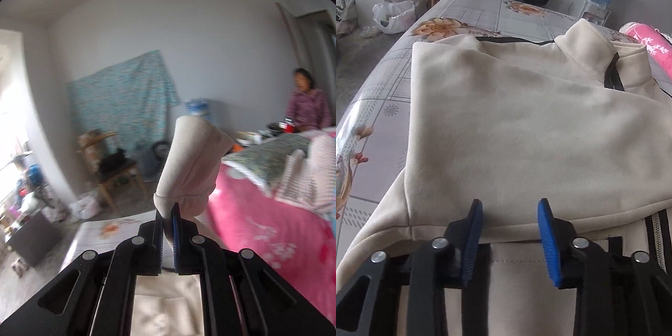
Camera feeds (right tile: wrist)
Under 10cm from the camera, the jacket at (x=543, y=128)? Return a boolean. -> false
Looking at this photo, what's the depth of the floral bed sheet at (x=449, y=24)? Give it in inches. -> around 10.3in
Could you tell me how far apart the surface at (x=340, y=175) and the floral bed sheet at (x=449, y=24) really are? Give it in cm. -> around 27.2cm
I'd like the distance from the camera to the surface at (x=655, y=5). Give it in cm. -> around 109.6cm
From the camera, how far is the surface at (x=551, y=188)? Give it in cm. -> around 15.0cm
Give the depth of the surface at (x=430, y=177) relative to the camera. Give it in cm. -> around 12.4cm
